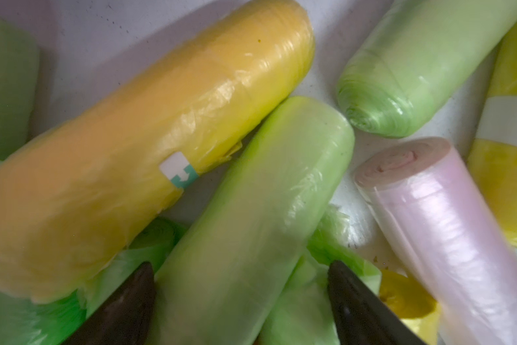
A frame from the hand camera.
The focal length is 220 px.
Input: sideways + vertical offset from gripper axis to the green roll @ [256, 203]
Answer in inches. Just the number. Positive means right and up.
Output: [0.3, 1.0]
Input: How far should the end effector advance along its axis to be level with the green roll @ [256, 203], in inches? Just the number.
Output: 0.5
